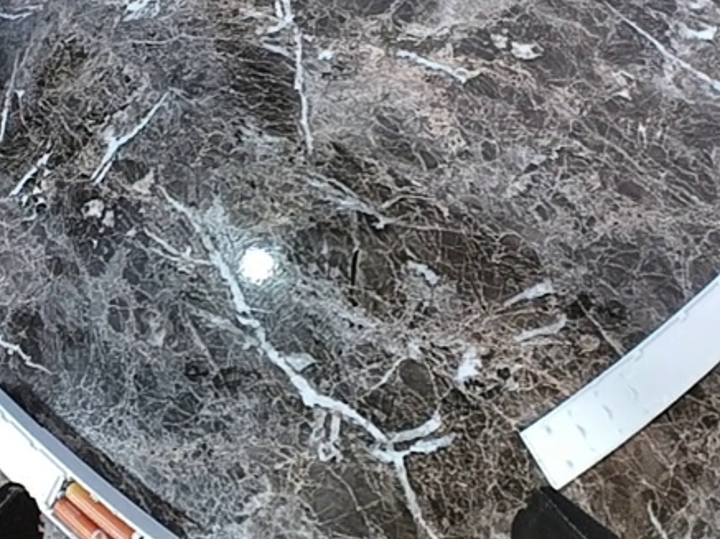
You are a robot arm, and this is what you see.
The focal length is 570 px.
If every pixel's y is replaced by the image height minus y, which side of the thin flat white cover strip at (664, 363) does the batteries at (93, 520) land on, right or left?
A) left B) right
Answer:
A
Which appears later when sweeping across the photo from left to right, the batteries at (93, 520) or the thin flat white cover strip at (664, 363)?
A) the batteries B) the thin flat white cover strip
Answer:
B
